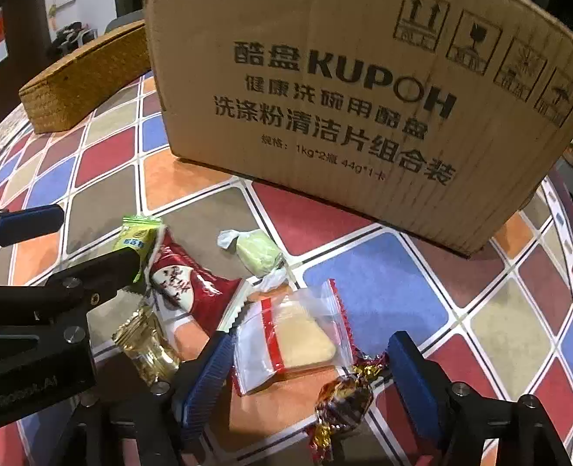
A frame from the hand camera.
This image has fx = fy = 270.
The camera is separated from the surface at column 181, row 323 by 12.5 centimetres.
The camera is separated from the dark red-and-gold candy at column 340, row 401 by 9.1 centimetres.
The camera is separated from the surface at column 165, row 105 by 15.2 centimetres.
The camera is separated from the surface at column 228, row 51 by 10.9 centimetres.
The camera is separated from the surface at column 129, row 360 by 11.2 centimetres.
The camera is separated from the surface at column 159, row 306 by 13.0 centimetres.
